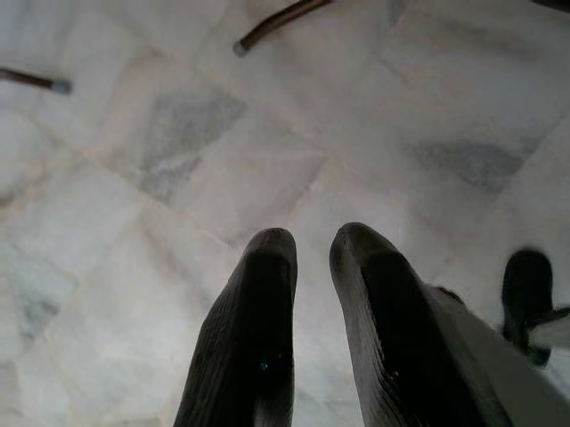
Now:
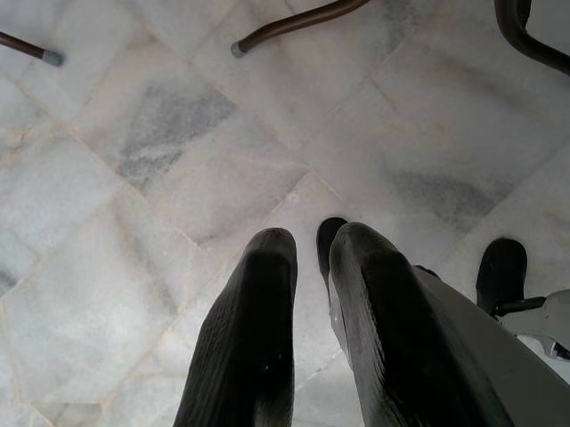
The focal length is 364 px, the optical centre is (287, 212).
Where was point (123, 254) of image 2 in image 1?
[157, 268]
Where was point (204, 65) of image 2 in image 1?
[208, 69]
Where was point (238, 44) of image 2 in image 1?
[239, 42]
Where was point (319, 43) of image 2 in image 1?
[319, 29]
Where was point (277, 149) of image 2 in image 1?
[293, 140]
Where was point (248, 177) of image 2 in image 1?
[268, 173]
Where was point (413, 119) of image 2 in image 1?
[425, 89]
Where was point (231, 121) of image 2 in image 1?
[243, 120]
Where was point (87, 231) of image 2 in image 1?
[119, 250]
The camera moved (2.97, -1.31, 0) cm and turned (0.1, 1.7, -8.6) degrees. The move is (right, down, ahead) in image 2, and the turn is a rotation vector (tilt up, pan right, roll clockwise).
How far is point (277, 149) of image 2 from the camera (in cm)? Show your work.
Same point in image 1: (293, 140)
Lens distortion: small
With the camera's turn undone = (293, 140) rotated by (-0.1, -1.7, 8.6) degrees = (293, 142)
Disparity in x = 293 − 277 = 16 px
Pixels from centre = 293 − 287 = 6 px
Depth = (focal length × move right − pixels from centre × move ahead) ÷ disparity = (364 × 2.97 − 6 × 0) ÷ 16 = (1081.08 − 0) ÷ 16 = 1081.08 ÷ 16 = 67.6 cm
